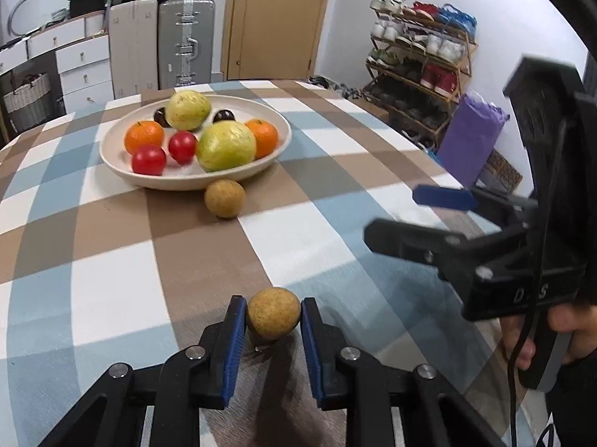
How wide should I open the fingers to get around the small brownish-yellow round fruit near (225,195)? No need to be exact.
0.03m
Which sits closer to the camera, the white plate near (191,177) or the shoe rack near (378,70), in this frame?
The white plate
Estimate the real-world distance between the shoe rack near (378,70) and the small brownish-yellow round fruit near (225,195). No need to be exact.
1.89m
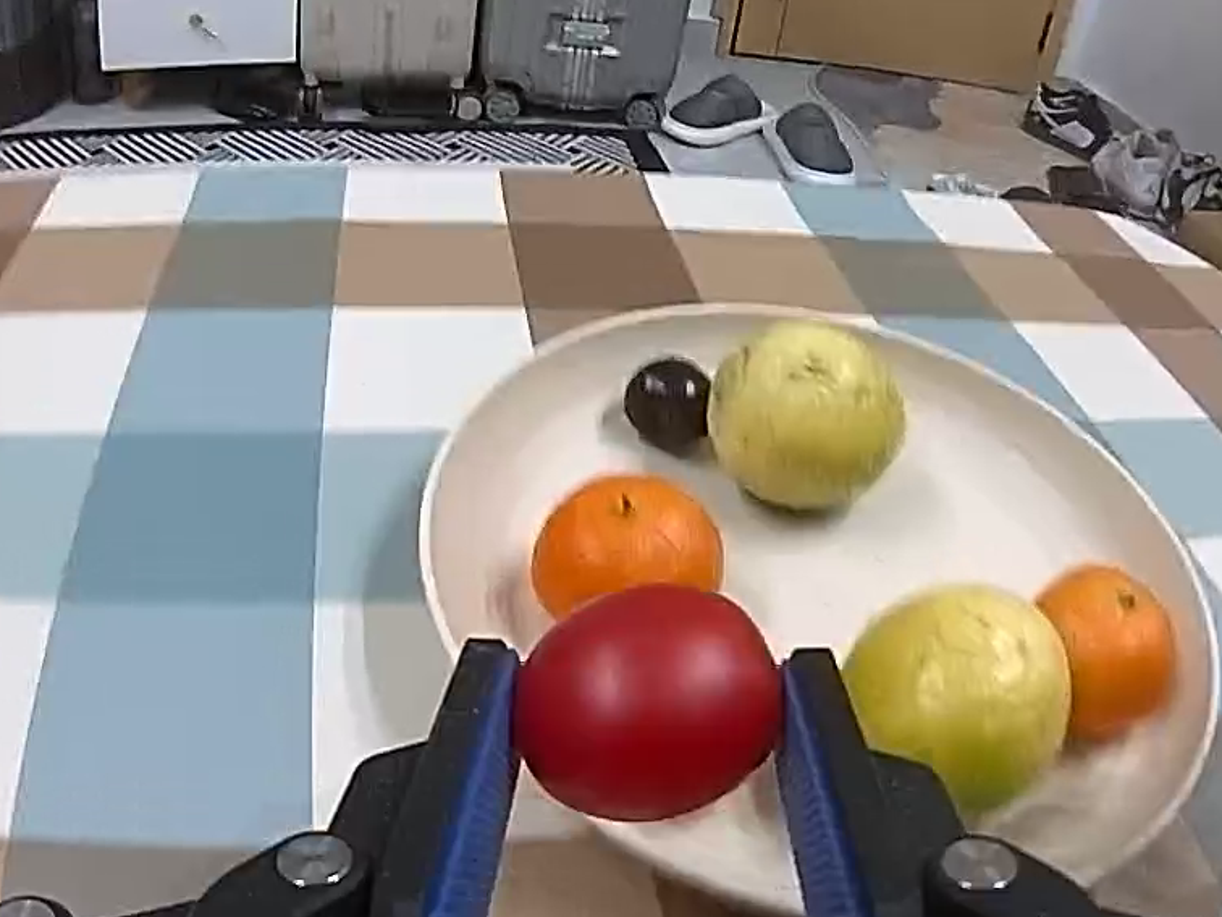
How wide should I open the fingers to get around the red tomato near (652,697)? No need to be exact.
0.03m
Which sits closer to the camera, the large yellow-green fruit near (957,683) or the plate near (993,492), in this frame?
The large yellow-green fruit
Estimate the real-world distance between the large yellow-green fruit near (957,683) and the plate near (993,492). No need to be exact.
0.13m
